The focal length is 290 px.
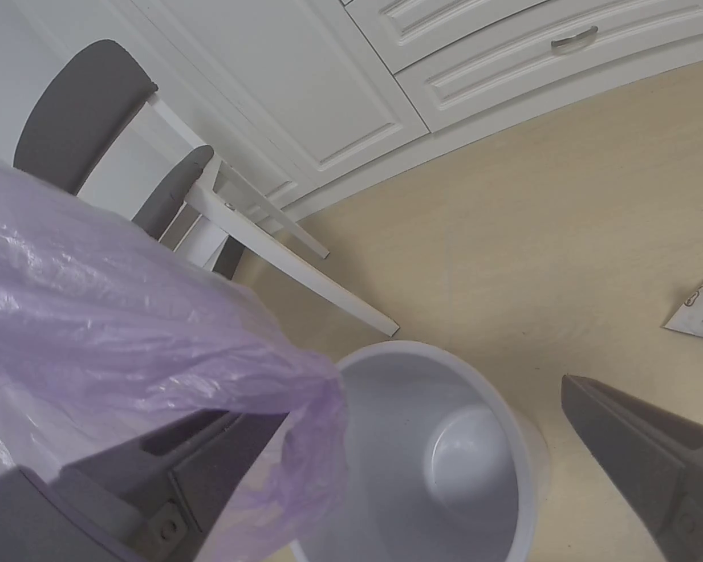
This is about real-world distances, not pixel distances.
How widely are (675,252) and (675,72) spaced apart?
0.52 meters

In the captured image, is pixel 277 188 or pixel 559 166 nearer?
pixel 559 166

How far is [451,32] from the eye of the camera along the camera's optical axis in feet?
1.43

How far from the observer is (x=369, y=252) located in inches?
29.14

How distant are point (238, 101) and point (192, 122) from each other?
0.639 ft

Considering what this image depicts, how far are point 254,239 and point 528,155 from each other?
57.2 cm

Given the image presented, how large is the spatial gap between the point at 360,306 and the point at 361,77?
50.5 centimetres

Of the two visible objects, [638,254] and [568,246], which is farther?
[568,246]

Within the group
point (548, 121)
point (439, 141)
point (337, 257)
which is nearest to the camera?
point (548, 121)

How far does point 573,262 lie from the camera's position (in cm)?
37.5

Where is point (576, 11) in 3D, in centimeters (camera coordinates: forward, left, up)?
(31.0, -40.8, 51.7)

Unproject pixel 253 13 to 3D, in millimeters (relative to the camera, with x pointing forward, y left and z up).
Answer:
(485, 249, 554)

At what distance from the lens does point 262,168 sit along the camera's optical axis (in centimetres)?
89.5

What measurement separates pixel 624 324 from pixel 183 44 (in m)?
1.06

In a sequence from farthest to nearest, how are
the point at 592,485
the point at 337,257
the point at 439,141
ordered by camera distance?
1. the point at 337,257
2. the point at 439,141
3. the point at 592,485

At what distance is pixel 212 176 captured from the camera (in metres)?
0.41

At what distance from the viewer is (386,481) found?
1.116 ft

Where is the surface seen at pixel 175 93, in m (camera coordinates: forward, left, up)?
(0.694, 0.524, 0.492)

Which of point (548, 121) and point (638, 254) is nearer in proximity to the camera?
point (638, 254)

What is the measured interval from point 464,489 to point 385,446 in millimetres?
135

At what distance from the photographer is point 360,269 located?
0.73 metres

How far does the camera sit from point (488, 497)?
32.0 cm

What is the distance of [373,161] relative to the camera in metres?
0.80
